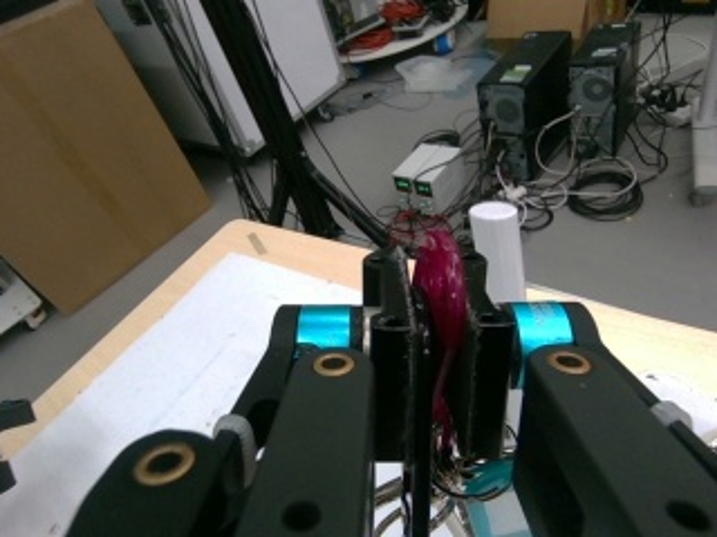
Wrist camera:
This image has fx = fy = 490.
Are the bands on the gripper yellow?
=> No, the bands on the gripper are bright blue.
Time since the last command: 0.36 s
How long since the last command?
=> 0.36 s
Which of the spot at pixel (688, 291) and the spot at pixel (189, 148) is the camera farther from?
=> The spot at pixel (189, 148).
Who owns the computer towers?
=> I can't tell from the photo who owns them.
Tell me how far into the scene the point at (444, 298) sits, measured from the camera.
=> Somewhere near 0.09 metres.
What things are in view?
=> A black gripper holding something magenta, a table with a white sheet, a white cylinder, a large cardboard box, black computer towers and many cables.
